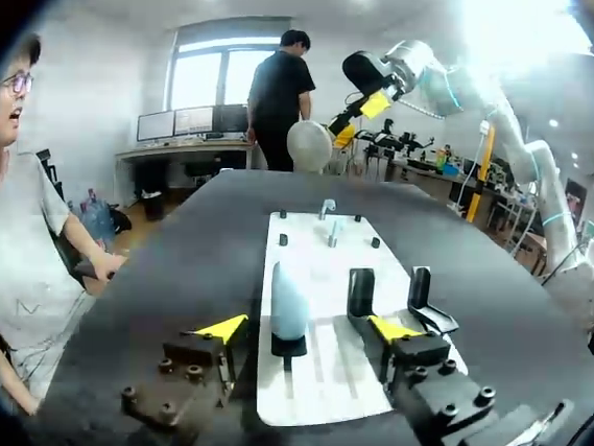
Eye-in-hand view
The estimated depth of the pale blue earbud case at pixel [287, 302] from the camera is 12 centimeters.
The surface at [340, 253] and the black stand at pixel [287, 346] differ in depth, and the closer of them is the black stand at pixel [287, 346].
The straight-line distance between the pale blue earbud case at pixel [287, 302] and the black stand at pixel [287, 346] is 3 centimeters.
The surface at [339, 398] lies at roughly 10 centimeters from the camera.
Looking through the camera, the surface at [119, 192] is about 199 centimeters away.
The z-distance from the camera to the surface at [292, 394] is 10 centimeters.
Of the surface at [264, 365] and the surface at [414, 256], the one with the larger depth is the surface at [414, 256].
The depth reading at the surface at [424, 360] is 6 centimeters.
